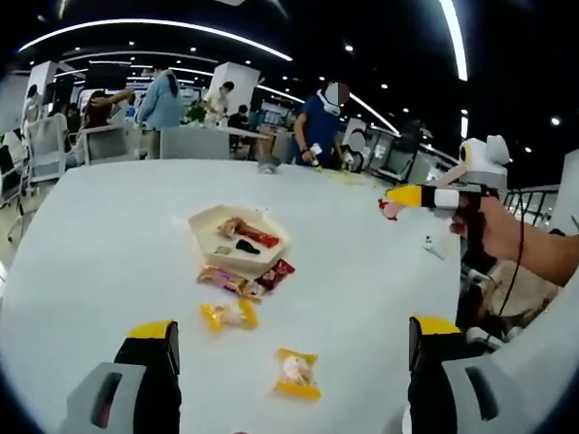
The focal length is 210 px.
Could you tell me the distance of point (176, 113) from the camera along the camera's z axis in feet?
5.759

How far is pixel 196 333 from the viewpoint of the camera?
0.215 m

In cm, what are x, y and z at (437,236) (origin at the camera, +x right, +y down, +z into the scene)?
(81.4, 9.8, 91.7)

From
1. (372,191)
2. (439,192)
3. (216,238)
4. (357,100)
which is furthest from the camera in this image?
(357,100)

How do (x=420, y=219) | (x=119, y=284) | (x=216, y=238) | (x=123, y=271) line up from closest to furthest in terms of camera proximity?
(x=119, y=284), (x=123, y=271), (x=216, y=238), (x=420, y=219)

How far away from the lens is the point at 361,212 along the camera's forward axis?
0.855 m

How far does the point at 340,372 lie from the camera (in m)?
0.211

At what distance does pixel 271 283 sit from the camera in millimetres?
329

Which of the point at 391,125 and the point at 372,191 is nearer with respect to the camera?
the point at 372,191

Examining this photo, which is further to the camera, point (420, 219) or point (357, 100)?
point (357, 100)

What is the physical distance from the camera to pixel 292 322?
0.908 ft

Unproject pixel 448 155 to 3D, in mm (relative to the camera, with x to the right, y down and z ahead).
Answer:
(4569, -1824, 4451)

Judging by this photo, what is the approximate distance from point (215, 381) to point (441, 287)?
2.017 feet

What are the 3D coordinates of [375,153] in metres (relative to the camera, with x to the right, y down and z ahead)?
(2.564, -1.908, 5.597)

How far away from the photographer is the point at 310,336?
0.260 metres

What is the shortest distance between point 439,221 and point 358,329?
1.487 metres

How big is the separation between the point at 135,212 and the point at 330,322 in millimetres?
493

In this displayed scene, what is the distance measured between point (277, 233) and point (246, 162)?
0.767 meters

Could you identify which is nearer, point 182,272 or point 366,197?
point 182,272

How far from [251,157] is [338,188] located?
3.285m

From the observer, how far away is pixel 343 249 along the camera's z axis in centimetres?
52.3

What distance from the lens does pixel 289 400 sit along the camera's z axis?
0.164 metres

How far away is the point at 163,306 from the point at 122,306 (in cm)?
6.6
